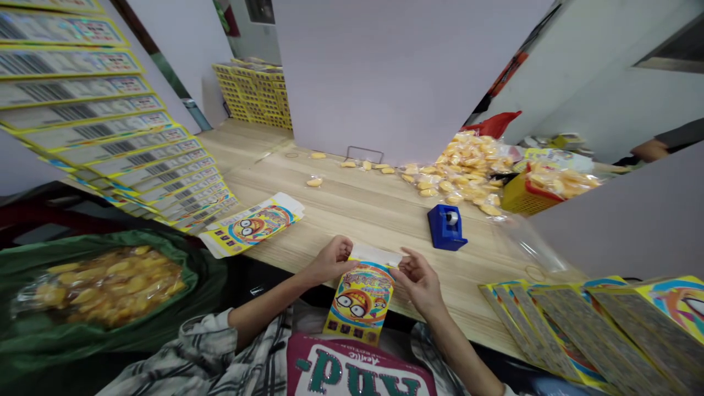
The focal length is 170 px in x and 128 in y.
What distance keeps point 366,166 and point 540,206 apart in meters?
0.579

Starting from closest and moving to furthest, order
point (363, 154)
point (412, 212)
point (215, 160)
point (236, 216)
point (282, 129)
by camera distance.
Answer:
point (215, 160), point (236, 216), point (412, 212), point (363, 154), point (282, 129)

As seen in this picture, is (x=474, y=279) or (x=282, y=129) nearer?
(x=474, y=279)

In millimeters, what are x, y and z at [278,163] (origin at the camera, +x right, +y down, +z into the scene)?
(-278, -180, 669)

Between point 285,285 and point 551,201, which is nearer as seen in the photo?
point 285,285

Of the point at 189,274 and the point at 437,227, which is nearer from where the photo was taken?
the point at 437,227

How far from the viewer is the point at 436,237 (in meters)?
0.455

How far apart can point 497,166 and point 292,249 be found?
886mm

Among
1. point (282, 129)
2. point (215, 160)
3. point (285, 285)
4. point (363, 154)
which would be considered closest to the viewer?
point (285, 285)

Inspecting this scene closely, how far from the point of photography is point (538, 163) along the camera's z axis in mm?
544

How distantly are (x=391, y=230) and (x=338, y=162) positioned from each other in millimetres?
412

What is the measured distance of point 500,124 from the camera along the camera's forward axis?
3.352 feet

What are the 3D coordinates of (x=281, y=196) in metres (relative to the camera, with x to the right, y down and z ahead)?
(-0.207, -0.007, 0.518)

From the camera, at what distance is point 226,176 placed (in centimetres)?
59.9

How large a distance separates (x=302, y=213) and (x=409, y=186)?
0.398 meters

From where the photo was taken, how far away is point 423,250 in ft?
1.470

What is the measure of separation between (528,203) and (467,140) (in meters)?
0.395

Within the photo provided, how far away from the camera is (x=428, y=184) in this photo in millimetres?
613

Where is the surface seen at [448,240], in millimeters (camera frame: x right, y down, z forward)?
(247, 140, 430)

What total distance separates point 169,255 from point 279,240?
55.5cm

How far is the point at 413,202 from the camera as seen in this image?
1.871ft

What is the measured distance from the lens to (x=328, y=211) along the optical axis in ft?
1.666

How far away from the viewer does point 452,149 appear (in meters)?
0.693
